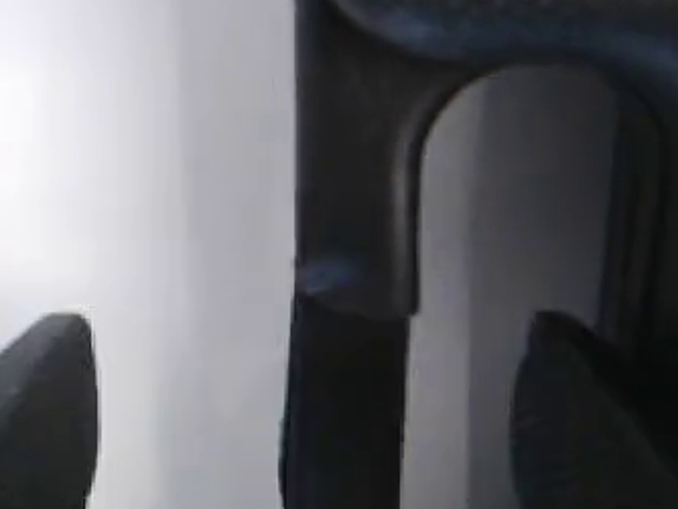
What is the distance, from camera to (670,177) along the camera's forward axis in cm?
9.9

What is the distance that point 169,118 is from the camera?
0.496 ft

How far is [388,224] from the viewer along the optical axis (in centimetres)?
10.9

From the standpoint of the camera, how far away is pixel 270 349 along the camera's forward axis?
0.537 ft

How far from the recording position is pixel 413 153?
106mm

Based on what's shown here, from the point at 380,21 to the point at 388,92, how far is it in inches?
0.61

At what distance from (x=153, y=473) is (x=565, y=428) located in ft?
0.287

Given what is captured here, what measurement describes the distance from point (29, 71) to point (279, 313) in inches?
2.14

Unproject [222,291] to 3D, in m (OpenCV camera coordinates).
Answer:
(-0.019, 0.006, 0.161)

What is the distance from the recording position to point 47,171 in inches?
6.12

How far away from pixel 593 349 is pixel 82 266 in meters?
0.087

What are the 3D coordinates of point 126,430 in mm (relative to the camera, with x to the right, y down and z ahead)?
(-36, 29, 170)

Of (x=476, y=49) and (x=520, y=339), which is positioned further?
(x=520, y=339)

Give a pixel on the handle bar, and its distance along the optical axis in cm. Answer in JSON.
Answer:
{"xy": [348, 230], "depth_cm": 10.9}

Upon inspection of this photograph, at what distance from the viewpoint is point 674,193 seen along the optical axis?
0.099 m

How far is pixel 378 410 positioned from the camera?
0.119 metres

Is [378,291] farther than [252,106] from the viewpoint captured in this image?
No
